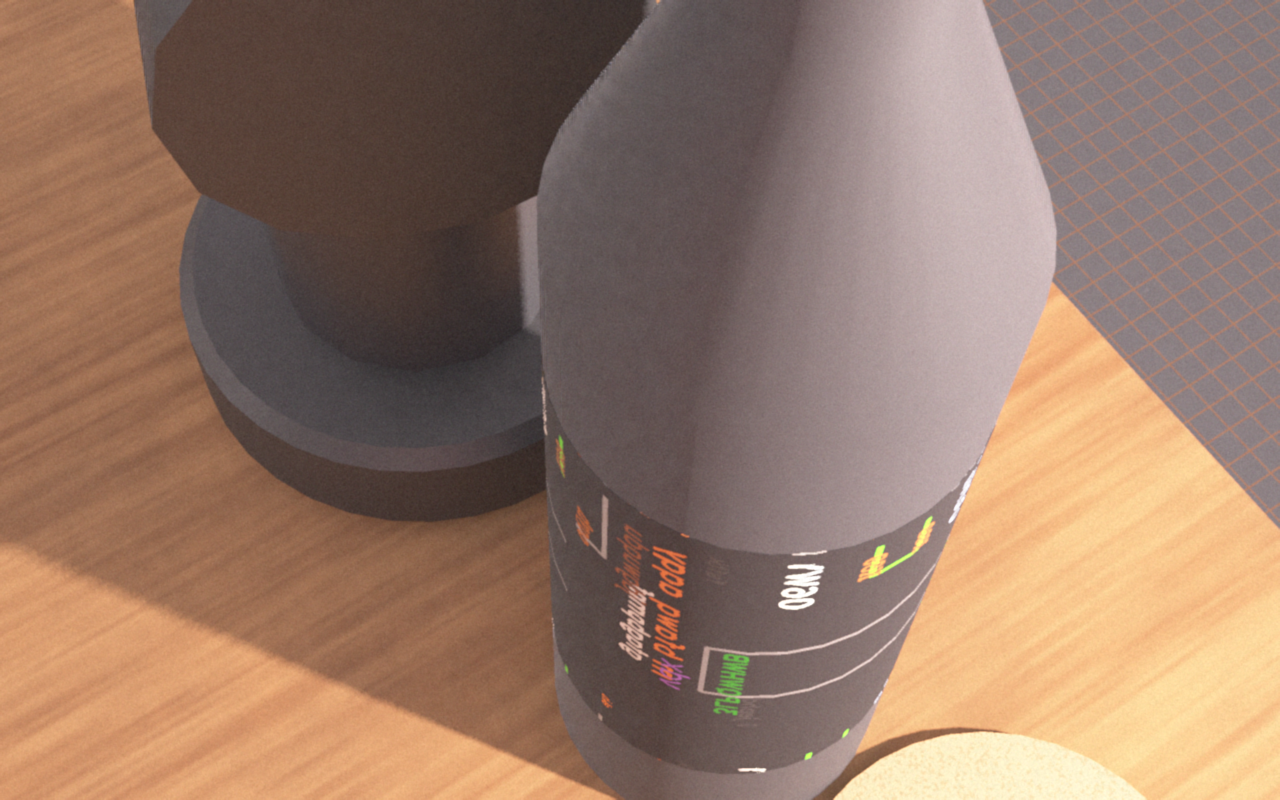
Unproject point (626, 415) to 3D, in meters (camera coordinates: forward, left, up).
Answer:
(0.255, 0.002, -0.002)

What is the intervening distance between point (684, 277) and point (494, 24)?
0.088m

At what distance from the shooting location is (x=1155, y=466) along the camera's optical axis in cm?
45.4

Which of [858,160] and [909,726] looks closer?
[858,160]

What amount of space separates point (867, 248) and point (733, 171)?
0.065 feet

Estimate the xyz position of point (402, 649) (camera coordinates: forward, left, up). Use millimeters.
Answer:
(425, 56, -59)

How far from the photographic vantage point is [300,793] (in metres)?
0.407

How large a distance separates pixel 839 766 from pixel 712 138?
0.217 m

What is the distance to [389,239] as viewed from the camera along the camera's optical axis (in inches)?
14.71

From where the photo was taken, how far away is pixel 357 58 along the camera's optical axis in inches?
11.84

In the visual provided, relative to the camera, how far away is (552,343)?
0.880 ft

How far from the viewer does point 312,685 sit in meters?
0.420

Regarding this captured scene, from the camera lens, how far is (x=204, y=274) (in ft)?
1.420

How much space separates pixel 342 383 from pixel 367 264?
45 mm

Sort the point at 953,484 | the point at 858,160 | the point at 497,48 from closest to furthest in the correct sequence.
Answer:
the point at 858,160, the point at 953,484, the point at 497,48

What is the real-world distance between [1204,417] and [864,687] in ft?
3.991

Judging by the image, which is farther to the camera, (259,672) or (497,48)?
(259,672)

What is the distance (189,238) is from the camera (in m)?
0.441

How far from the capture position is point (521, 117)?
325mm

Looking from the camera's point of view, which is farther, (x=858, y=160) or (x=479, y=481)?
(x=479, y=481)

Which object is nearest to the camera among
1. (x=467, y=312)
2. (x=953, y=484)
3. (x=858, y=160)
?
(x=858, y=160)

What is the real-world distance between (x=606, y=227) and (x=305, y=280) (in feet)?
0.583

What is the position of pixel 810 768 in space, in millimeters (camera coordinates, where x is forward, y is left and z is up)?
(382, -36, -78)
